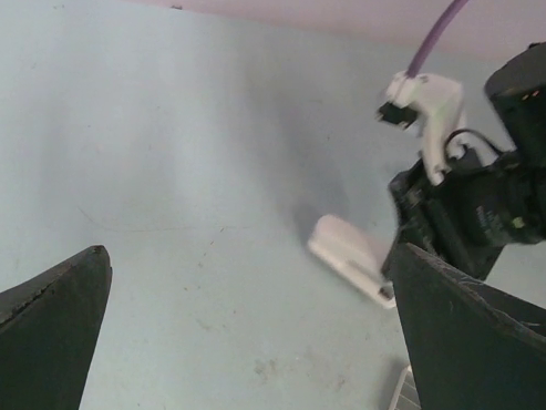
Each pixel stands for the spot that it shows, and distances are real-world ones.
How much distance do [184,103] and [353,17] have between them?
1.187 ft

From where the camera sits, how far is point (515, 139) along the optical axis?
27.6cm

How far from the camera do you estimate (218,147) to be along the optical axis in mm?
544

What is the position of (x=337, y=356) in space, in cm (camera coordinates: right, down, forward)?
(5.7, 13.5, 43.0)

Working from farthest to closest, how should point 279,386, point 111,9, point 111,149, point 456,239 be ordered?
1. point 111,9
2. point 111,149
3. point 279,386
4. point 456,239

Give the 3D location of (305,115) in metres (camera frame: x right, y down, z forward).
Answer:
(0.042, -0.117, 0.626)

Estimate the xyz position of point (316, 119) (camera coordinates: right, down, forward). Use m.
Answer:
(0.056, -0.113, 0.629)

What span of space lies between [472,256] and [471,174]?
0.193 feet

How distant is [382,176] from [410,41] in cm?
35.8

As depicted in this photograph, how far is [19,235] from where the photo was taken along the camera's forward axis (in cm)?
40.8

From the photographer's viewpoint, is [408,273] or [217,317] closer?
[408,273]

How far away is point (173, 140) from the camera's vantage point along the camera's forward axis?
20.88 inches

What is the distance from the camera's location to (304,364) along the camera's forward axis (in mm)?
417

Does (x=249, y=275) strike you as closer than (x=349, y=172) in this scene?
Yes

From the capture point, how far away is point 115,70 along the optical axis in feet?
1.883

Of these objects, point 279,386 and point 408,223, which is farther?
point 279,386

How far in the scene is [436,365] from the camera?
0.114 meters

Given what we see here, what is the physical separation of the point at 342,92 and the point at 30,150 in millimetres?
418

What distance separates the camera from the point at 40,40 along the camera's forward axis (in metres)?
0.567

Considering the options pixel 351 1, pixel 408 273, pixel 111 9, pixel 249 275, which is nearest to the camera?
pixel 408 273

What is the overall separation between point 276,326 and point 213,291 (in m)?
0.065

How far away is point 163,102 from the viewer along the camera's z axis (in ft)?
1.850

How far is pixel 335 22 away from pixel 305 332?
539mm
